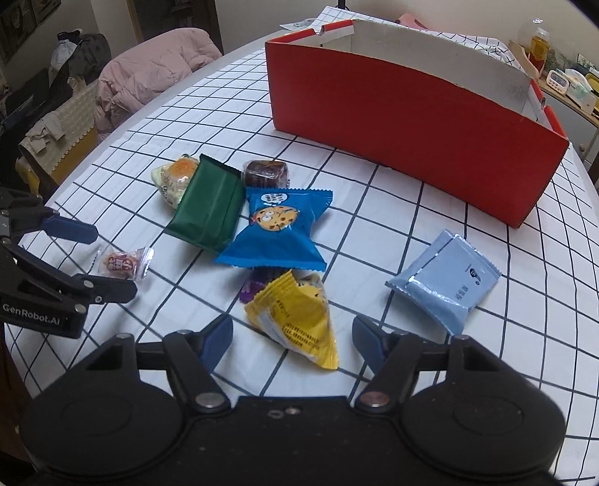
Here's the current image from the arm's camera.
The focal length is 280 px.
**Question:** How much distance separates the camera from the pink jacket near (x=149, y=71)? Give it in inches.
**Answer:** 29.6 inches.

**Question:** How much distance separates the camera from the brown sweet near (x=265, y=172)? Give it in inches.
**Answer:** 8.5 inches.

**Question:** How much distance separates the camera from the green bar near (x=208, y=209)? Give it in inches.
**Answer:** 7.9 inches.

